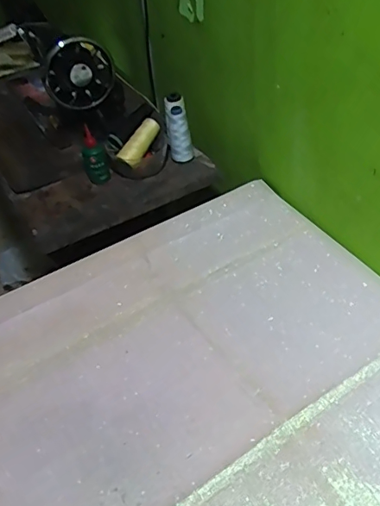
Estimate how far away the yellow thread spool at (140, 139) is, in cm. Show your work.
Opposite edges: (157, 121), (123, 162)
Actual span ≈ 10.6 cm
Span in pixels = √((157 - 123)² + (162 - 121)²) = 53 px
Focal length ≈ 490 px
Distance from the camera = focal length × actual span / span in pixels = 490 × 10.6 / 53 = 98.0 cm
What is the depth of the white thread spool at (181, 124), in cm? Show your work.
Opposite edges: (171, 93), (183, 163)
Actual span ≈ 14.5 cm
Span in pixels = √((183 - 171)² + (163 - 93)²) = 71 px
Distance from the camera = focal length × actual span / span in pixels = 490 × 14.5 / 71 = 100.1 cm
